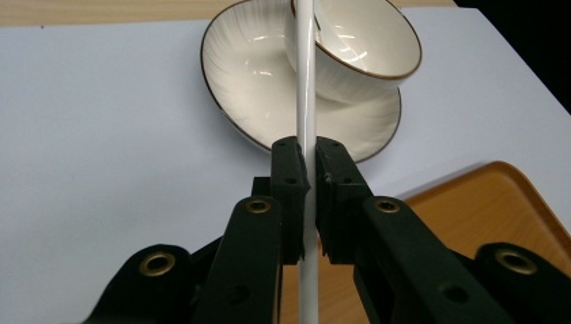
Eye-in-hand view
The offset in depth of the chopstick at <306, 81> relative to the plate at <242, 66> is -6.3 inches.
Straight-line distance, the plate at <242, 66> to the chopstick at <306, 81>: 6.9 inches.
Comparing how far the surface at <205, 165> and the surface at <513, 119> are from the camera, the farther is the surface at <513, 119>.
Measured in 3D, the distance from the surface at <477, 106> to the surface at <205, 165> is 13.2 inches.
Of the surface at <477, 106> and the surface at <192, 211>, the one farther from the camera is the surface at <477, 106>.
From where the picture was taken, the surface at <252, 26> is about 10.9 inches away.
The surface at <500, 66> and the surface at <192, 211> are 18.4 inches apart.
